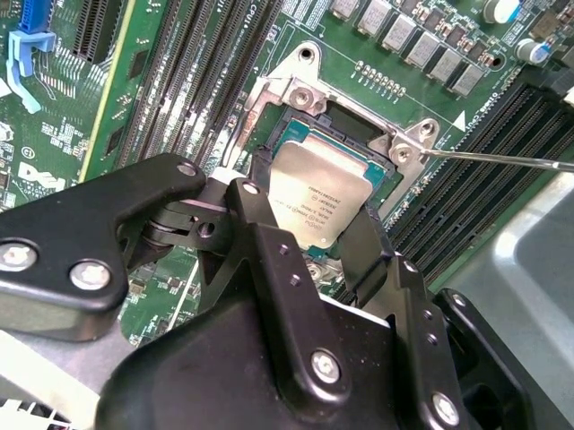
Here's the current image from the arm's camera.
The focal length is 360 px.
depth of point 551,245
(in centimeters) 14.9cm
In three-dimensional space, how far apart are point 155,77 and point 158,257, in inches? 2.6in
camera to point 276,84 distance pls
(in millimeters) 131mm
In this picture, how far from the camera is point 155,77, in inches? 5.0in
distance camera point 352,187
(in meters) 0.146m
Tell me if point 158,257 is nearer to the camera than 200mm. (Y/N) Y
